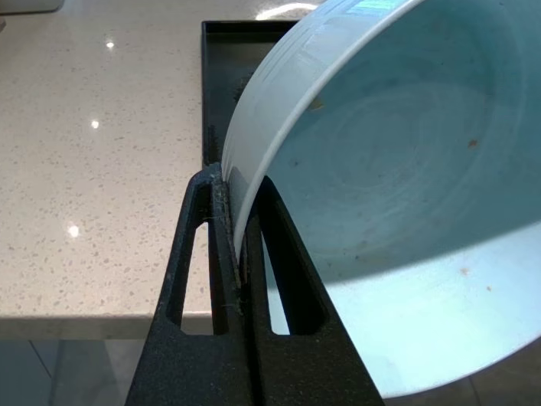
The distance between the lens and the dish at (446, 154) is 0.22 m.
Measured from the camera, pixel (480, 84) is 0.21 m away.
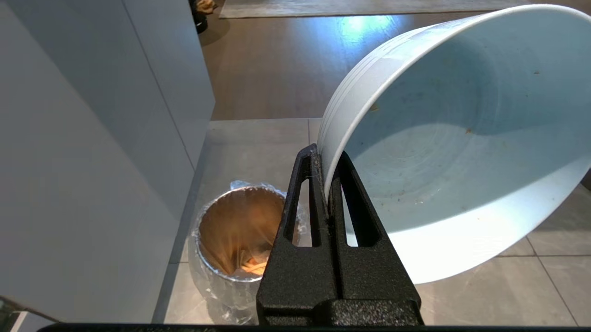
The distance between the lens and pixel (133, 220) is 0.57 m.
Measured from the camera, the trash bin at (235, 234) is 0.68 m away.
